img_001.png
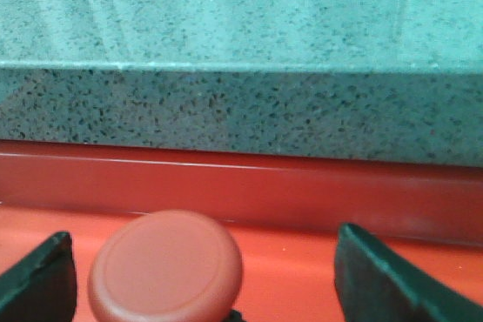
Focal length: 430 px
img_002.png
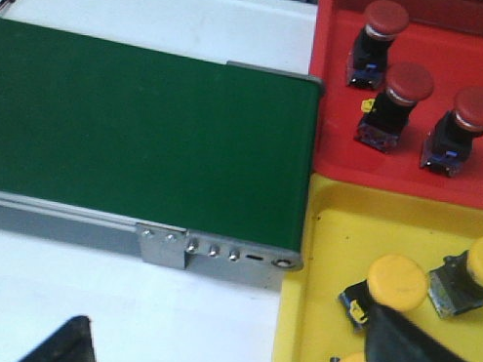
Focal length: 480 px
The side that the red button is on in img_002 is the right.
